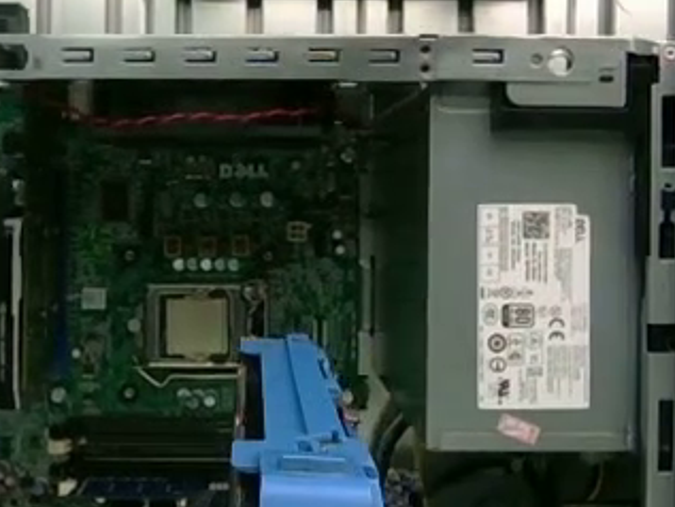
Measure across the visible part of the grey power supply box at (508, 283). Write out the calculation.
Real span ~ 12.1 cm
Edges: (508, 128), (508, 448)
Span in the image = 448 - 128 = 320 px
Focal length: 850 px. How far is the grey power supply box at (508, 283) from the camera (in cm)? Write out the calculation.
Depth = focal length * real span / span in the image = 850 * 12.1 / 320 = 32.1 cm
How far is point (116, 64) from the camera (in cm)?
30.2
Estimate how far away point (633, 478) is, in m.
0.317
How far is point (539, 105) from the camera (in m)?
0.305
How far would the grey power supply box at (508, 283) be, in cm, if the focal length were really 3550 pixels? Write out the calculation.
Depth = focal length * real span / span in the image = 3550 * 12.1 / 320 = 134.2 cm
